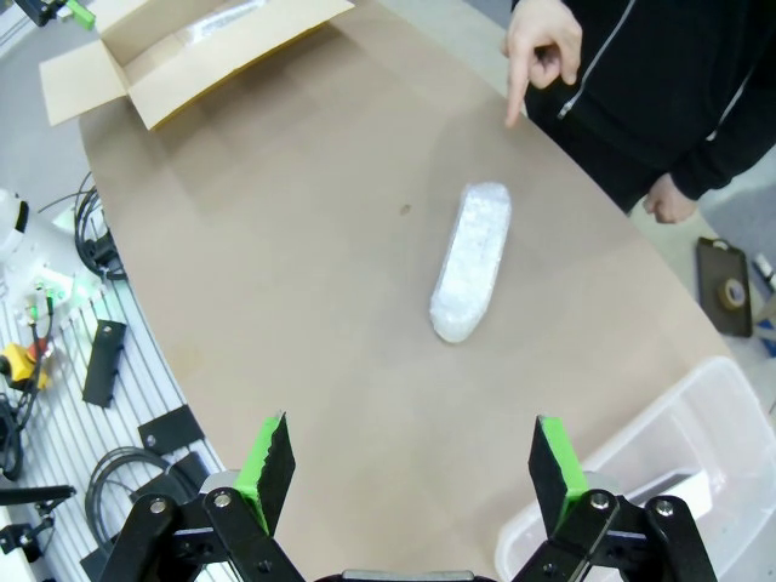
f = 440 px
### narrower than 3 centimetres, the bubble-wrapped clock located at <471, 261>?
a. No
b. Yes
a.

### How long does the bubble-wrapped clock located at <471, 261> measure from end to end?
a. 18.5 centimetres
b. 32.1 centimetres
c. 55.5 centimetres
a.

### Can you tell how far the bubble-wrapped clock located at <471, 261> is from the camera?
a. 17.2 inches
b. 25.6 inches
a.

